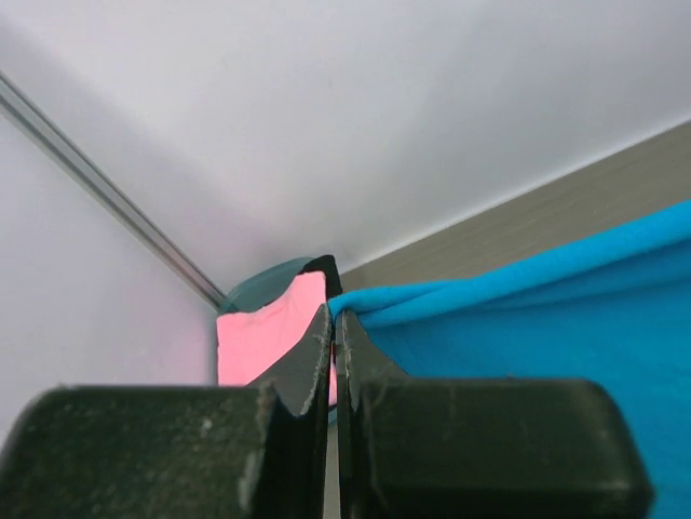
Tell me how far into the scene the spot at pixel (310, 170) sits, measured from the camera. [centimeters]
roughly 73.6 centimeters
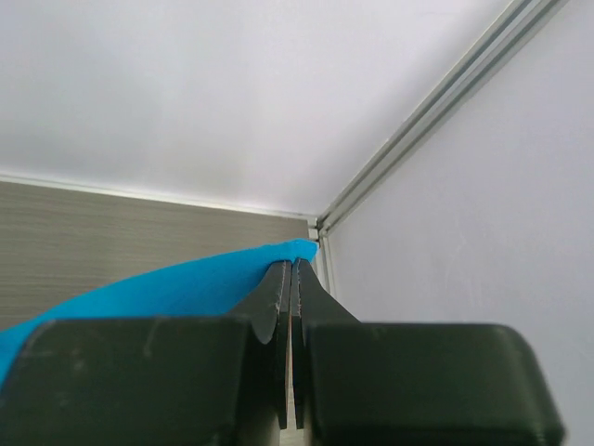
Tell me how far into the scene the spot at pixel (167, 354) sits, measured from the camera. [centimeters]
roughly 3.3 centimeters
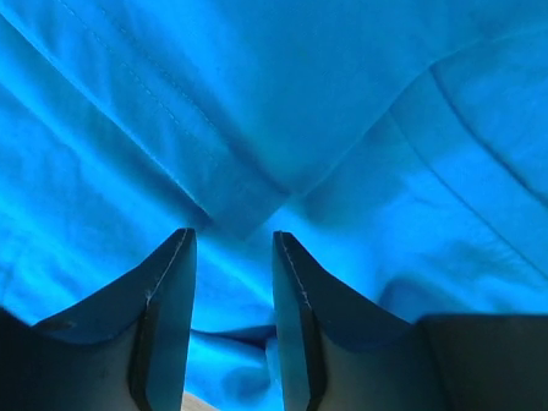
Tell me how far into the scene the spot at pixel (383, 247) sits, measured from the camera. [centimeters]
roughly 17.6 centimeters
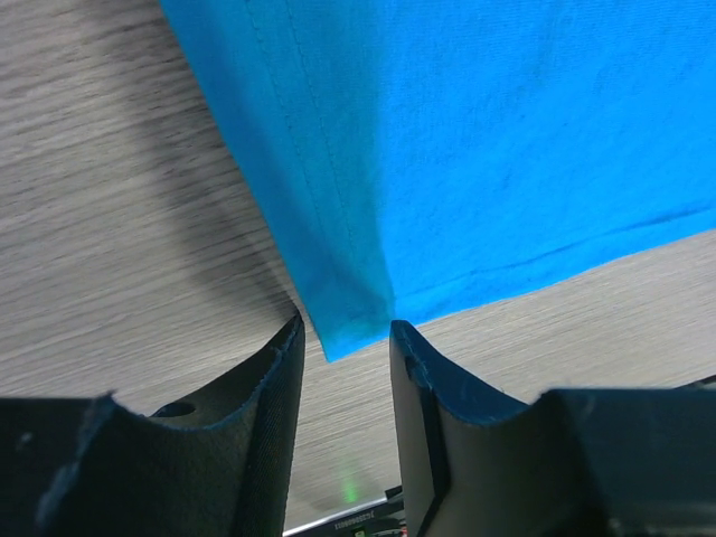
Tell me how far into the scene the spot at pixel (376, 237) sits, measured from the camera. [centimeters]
roughly 12.7 centimeters
